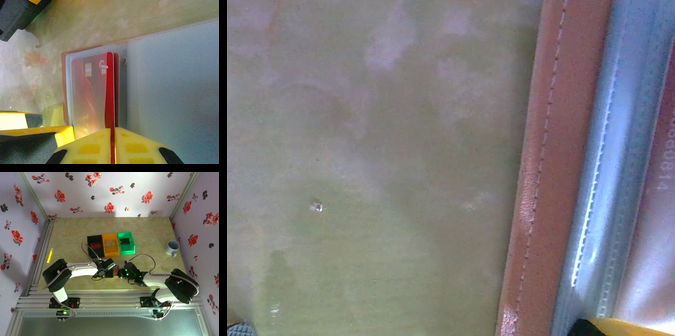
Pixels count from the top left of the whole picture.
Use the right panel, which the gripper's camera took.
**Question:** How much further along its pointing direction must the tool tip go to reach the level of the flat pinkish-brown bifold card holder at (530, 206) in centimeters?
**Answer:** 0.7 centimeters.

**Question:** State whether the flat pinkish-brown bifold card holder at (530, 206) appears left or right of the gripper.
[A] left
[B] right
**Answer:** [B]

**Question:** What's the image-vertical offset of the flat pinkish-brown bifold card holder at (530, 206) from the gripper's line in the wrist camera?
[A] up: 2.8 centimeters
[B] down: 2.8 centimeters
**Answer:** [A]

